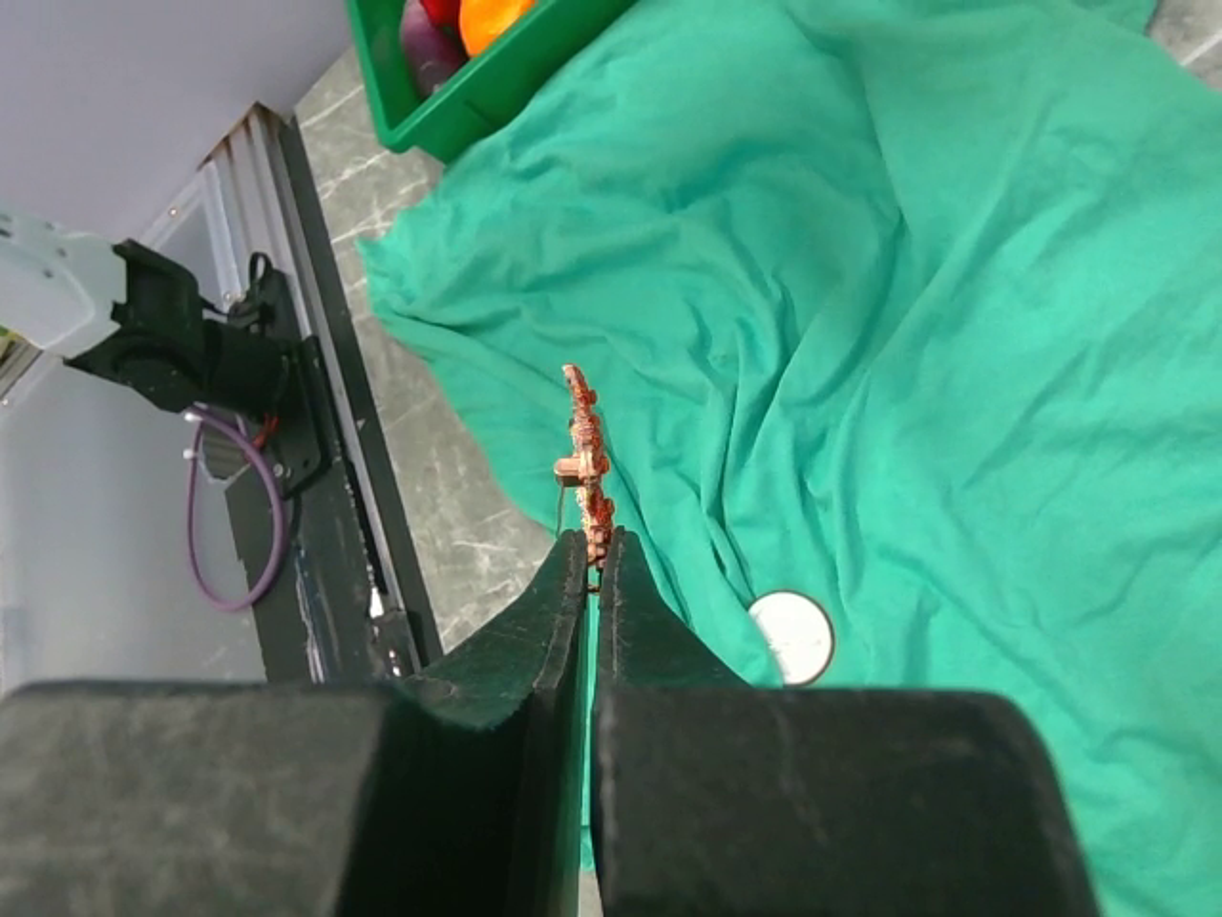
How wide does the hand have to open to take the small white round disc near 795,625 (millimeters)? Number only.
29

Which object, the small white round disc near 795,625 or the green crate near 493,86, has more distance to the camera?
green crate

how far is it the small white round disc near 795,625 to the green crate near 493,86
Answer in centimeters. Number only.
37.4

